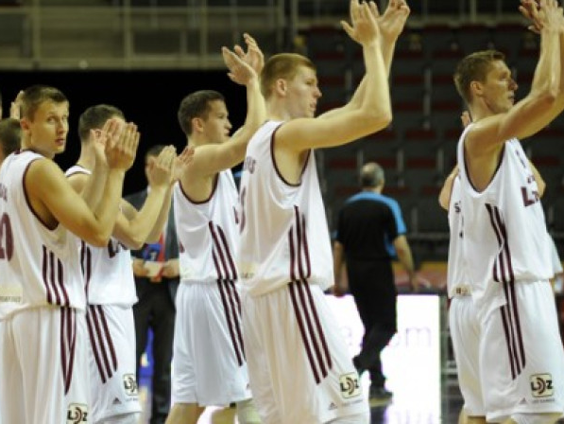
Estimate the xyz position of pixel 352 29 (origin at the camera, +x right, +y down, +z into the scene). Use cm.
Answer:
(32, -82, 1079)

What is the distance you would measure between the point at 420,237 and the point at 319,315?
2419 centimetres

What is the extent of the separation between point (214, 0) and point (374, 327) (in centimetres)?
1639

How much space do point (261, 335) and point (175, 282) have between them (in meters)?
9.29

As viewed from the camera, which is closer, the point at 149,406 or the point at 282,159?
the point at 282,159

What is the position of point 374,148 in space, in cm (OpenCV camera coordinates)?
(148, -102, 3799)

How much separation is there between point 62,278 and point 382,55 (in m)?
1.79

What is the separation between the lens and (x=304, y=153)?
1158 cm

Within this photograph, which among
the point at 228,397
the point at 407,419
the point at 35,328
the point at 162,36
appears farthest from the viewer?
the point at 162,36

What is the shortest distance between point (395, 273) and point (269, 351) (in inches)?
843

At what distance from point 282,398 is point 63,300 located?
1240 mm

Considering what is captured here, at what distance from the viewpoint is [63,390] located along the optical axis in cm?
1072

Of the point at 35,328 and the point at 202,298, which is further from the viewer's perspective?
the point at 202,298

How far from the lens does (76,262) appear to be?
1105cm

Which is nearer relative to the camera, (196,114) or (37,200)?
(37,200)

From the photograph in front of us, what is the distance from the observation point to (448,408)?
21.2 meters

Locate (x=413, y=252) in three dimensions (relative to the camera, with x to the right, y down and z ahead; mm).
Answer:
(1921, 588, 34891)

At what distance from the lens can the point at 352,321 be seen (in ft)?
81.7

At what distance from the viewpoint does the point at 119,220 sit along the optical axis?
12001 millimetres

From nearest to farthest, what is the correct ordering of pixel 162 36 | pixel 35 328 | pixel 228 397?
pixel 35 328 < pixel 228 397 < pixel 162 36

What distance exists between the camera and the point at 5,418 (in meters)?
10.9

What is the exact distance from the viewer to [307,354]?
11151 mm

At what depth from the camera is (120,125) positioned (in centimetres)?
1083
